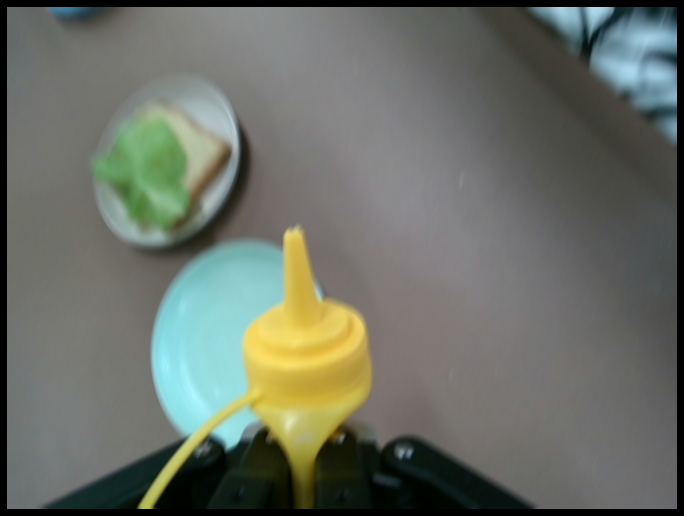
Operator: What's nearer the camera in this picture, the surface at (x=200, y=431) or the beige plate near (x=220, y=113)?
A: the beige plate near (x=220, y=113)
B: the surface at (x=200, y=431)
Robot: B
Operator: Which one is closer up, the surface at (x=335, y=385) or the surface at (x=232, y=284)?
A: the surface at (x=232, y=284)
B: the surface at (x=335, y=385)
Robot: B
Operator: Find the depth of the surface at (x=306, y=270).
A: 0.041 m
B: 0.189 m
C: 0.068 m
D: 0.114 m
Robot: D
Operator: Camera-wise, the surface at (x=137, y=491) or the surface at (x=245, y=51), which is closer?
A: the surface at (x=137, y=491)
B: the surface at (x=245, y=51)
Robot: A
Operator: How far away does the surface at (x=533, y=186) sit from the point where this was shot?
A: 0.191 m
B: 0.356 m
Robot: B
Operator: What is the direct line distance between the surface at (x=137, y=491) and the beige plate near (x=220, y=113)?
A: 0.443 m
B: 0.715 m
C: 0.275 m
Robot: A
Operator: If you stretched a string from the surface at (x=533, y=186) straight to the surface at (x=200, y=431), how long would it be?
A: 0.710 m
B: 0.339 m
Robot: B
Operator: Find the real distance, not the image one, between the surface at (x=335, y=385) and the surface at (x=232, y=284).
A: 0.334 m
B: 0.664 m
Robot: A
